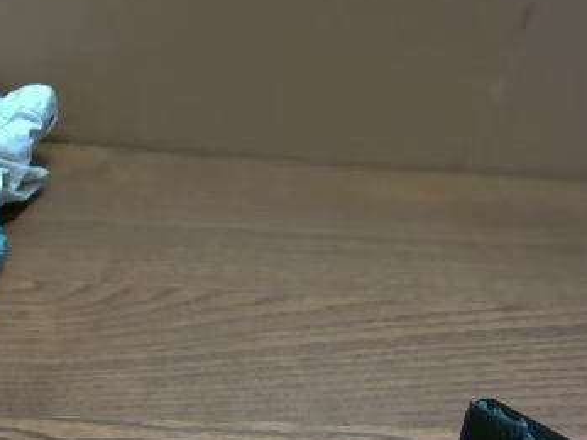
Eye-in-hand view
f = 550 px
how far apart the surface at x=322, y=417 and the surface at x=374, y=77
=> about 391 mm
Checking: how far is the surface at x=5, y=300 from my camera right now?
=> about 347 mm
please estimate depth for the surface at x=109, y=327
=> about 345 mm
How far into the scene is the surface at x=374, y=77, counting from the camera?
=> about 601 mm
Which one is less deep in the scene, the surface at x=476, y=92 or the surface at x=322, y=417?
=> the surface at x=322, y=417
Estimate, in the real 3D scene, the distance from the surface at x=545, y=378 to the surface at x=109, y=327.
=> about 288 mm
